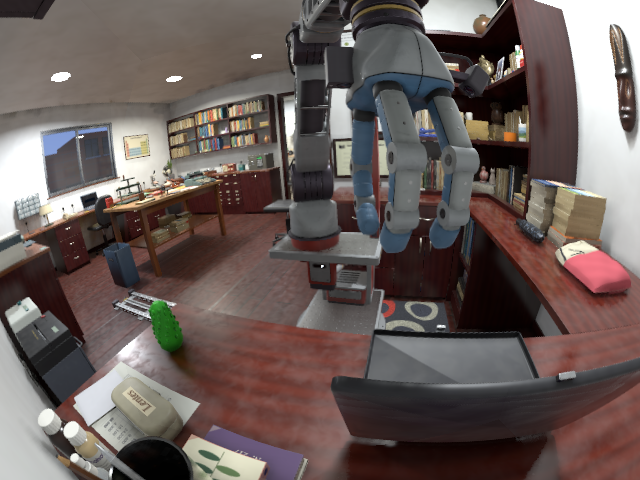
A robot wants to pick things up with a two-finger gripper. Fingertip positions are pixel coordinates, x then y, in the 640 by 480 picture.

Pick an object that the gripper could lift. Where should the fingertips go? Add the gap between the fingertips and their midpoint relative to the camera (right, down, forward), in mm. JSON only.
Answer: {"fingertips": [[146, 320], [174, 312]], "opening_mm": 66, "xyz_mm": [-330, 159, 465]}

